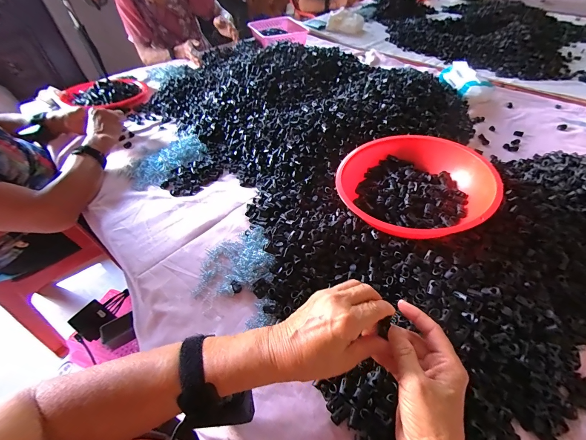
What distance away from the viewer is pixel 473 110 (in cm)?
78.8

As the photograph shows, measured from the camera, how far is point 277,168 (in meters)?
0.588

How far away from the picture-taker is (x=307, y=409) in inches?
12.92

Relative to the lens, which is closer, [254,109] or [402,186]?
[402,186]

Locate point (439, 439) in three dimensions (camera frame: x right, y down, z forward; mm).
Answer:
(122, 183, 229)

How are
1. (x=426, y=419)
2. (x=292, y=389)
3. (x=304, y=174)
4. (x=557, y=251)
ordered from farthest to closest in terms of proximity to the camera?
(x=304, y=174) → (x=557, y=251) → (x=292, y=389) → (x=426, y=419)

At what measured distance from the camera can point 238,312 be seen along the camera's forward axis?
0.412 meters

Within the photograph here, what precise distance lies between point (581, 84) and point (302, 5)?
1542 millimetres

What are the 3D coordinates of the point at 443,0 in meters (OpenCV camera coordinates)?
(0.915, -1.335, 1.668)

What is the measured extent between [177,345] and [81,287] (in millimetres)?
1304

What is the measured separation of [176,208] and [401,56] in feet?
3.471

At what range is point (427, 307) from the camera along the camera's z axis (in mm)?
350

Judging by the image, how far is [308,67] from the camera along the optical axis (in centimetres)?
74.5

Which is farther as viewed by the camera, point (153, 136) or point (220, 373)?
point (153, 136)

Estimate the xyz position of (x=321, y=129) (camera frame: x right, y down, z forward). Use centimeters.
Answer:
(6.1, -19.4, 58.8)

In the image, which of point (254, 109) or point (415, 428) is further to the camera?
point (254, 109)

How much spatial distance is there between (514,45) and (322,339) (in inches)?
50.05

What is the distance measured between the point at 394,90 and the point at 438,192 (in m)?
0.316

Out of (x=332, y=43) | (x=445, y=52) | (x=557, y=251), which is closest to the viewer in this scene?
(x=557, y=251)

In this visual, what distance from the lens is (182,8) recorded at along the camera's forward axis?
1230 mm

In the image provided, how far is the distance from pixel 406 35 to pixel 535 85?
562 mm

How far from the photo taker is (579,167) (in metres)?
0.517

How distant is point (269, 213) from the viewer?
20.26 inches
